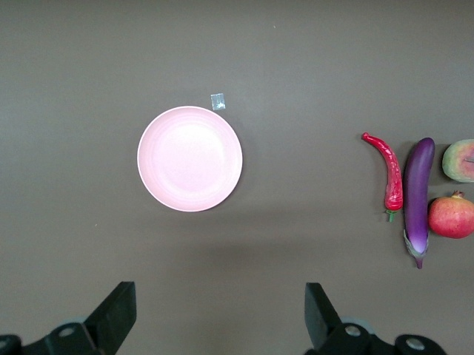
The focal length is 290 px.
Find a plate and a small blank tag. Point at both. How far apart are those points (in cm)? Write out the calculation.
Plate: pixel (189, 149), depth ≈ 55.2 cm
Small blank tag: pixel (216, 97), depth ≈ 54.6 cm
Offset across the image ≈ 11.1 cm
Depth offset = 55.2 − 54.6 = 0.6 cm
Straight-line distance = √(offset across the image² + depth offset²) = √(11.1² + 0.6²) = 11.1 cm
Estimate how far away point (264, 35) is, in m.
0.531
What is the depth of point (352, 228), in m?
0.565
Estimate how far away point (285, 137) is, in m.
0.550
